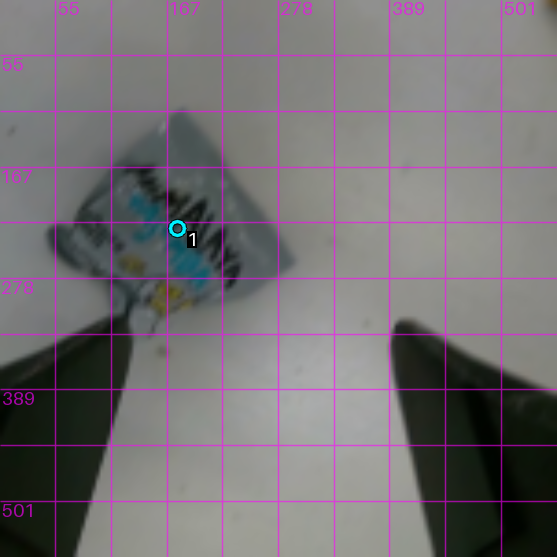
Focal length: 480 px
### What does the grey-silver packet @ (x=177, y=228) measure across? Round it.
0.08 meters.

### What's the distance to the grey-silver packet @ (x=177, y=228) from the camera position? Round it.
0.23 meters.

